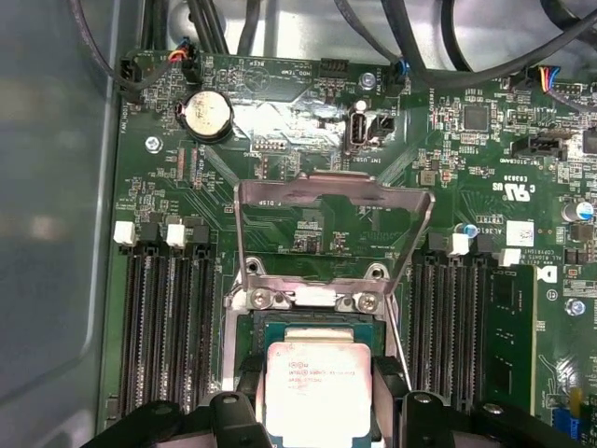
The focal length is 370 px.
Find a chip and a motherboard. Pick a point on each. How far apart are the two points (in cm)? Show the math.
Chip: pixel (476, 114), depth ≈ 17.2 cm
Motherboard: pixel (494, 294), depth ≈ 15.8 cm
Offset in the image plane ≈ 8.2 cm
Depth offset = 17.2 - 15.8 = 1.4 cm
Total distance = sqrt(offset in the image plane^2 + depth offset^2) = sqrt(8.2^2 + 1.4^2) = 8.3 cm
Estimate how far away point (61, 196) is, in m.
0.131
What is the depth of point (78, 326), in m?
0.146
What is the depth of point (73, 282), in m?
0.141
